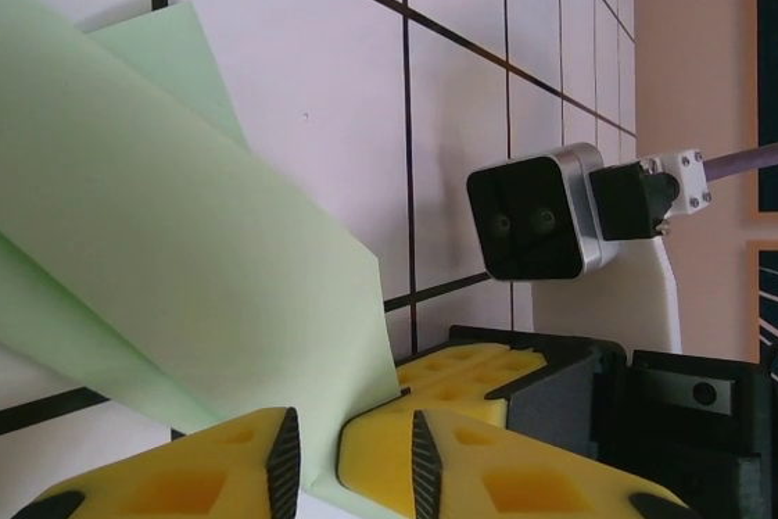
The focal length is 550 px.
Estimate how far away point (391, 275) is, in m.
0.183
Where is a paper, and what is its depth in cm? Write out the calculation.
Pixel: (174, 231)
Edge pixels: (88, 305), (227, 139)
Apparent size = sqrt((227 - 88)^2 + (305 - 139)^2) = 217 px
Actual size: about 4.6 cm
Depth = focal length * actual size / apparent size = 550 * 4.6 / 217 = 11.7 cm
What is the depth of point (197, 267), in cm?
11.7
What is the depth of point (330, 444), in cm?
13.6
